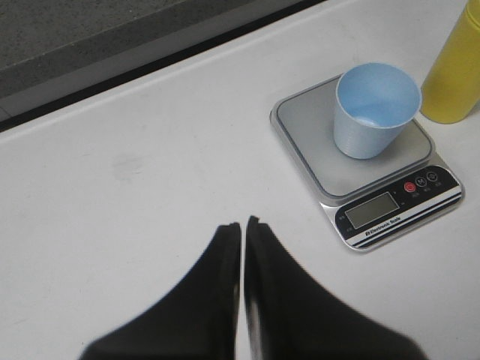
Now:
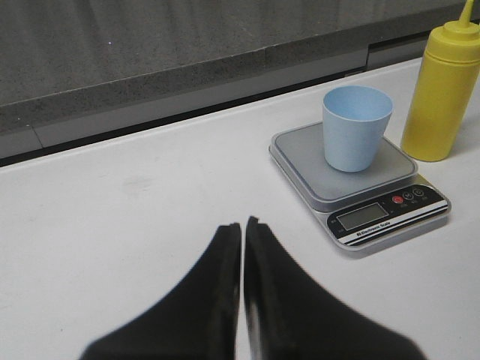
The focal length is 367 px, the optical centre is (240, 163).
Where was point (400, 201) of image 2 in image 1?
[413, 189]
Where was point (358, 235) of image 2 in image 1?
[366, 234]
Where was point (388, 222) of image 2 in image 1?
[399, 217]
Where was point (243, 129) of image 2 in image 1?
[237, 80]
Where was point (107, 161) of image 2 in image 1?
[88, 133]
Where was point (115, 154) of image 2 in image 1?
[96, 122]
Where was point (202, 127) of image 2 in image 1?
[189, 78]
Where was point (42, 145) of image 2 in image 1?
[9, 115]
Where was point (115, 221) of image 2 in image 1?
[112, 216]
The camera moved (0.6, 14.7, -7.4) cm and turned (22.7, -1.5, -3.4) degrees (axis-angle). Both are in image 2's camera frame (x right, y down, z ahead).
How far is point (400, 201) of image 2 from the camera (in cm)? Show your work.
Match in image 1: (413, 189)
Lens distortion: small
Corrected for the turn = (413, 189) rotated by (-22.7, 1.5, 3.4) degrees = (441, 362)
Disparity in y = 362 - 201 = 161 px
Pixels from centre = 362 - 163 = 199 px
Depth = (focal length * move down - pixels from centre * move ahead) / disparity = (367 * 14.7 - 199 * (-7.4)) / 161 = (5394.9 - (-1472.6)) / 161 = 6867.5 / 161 = 42.7 cm
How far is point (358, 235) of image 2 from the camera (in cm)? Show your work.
Match in image 1: (366, 234)
Lens distortion: small
Corrected for the turn = (366, 234) rotated by (-22.7, 1.5, 3.4) degrees = (391, 419)
Disparity in y = 419 - 235 = 184 px
Pixels from centre = 419 - 163 = 256 px
Depth = (focal length * move down - pixels from centre * move ahead) / disparity = (367 * 14.7 - 256 * (-7.4)) / 184 = (5394.9 - (-1894.4)) / 184 = 7289.3 / 184 = 39.6 cm
